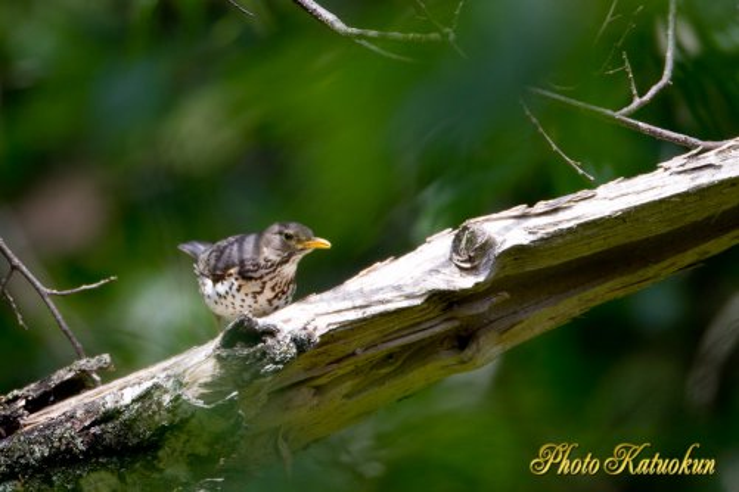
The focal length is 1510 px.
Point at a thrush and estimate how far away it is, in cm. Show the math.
Pixel: (251, 268)
Endpoints: (199, 287), (326, 240)
Apparent size = √((326 − 199)² + (287 − 240)²) = 135 px
Actual size ≈ 14.5 cm
Depth = focal length × actual size ÷ apparent size = 1510 × 14.5 ÷ 135 = 162.2 cm
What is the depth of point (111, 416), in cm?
89.4
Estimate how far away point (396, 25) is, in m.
0.528
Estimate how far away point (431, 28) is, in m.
0.529
